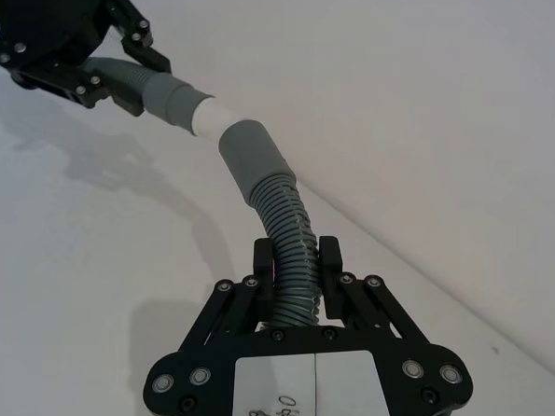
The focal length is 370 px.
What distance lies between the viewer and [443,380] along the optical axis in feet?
0.35

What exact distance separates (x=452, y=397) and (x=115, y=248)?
0.976 ft

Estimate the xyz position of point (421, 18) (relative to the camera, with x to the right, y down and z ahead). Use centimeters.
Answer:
(12.9, -17.0, 32.5)

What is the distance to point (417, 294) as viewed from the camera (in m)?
0.40

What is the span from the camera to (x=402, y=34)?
1.126ft

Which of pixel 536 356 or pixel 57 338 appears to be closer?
pixel 57 338

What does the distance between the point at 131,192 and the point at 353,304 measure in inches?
11.77

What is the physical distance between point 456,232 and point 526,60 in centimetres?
18.0

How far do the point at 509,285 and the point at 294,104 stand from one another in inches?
12.51

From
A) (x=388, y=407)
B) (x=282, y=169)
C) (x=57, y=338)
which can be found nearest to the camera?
(x=388, y=407)

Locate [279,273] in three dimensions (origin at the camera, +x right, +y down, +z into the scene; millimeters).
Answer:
(1, 28, 159)

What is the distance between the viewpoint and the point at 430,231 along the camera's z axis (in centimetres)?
41.6

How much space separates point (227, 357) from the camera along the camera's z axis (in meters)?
0.12

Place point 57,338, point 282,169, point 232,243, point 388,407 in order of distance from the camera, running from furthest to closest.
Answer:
point 232,243, point 57,338, point 282,169, point 388,407

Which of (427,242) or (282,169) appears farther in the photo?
(427,242)

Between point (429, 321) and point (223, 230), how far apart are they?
0.772ft

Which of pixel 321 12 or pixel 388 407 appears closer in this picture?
pixel 388 407

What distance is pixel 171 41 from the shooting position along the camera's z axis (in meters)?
0.53

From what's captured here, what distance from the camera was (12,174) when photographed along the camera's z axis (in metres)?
0.35

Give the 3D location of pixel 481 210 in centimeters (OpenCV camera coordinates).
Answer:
(20.8, 0.2, 36.8)

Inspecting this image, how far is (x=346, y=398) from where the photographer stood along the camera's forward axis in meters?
0.10

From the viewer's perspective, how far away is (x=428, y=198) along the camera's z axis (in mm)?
400

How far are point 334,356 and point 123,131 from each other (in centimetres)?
40.8
